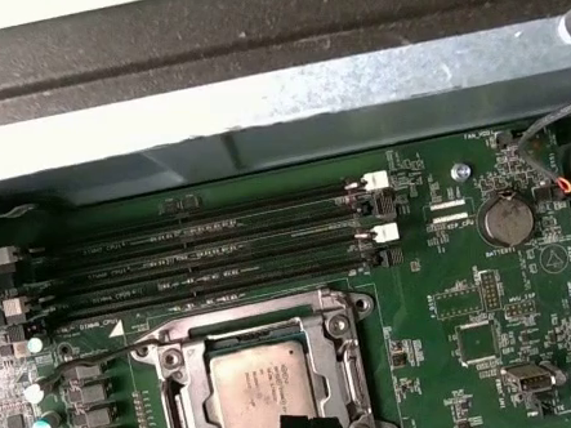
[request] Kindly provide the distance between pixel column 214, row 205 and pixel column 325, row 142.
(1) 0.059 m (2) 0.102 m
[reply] 1
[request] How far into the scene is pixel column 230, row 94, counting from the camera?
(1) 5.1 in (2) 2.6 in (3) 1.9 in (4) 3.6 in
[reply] 2
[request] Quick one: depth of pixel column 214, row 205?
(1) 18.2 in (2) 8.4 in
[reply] 2
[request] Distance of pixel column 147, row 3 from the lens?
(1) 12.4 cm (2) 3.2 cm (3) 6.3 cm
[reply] 3
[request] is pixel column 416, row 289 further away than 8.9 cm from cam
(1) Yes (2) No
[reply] 1
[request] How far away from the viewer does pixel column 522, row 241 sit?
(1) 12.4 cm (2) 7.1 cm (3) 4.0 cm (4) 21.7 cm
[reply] 4
